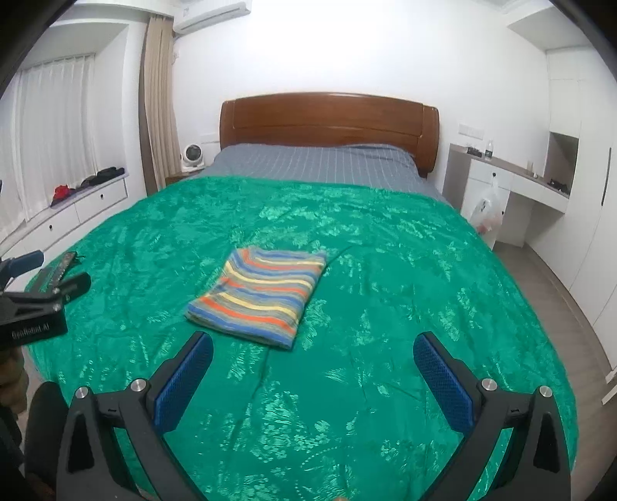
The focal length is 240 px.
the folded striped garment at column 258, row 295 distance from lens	396 millimeters
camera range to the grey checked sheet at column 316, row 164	1426 millimeters
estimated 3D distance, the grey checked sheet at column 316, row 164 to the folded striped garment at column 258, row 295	1244 millimeters
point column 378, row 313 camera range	395 millimeters
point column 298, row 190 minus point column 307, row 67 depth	-470 millimeters
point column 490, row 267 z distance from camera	499 millimeters
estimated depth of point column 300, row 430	228 millimeters
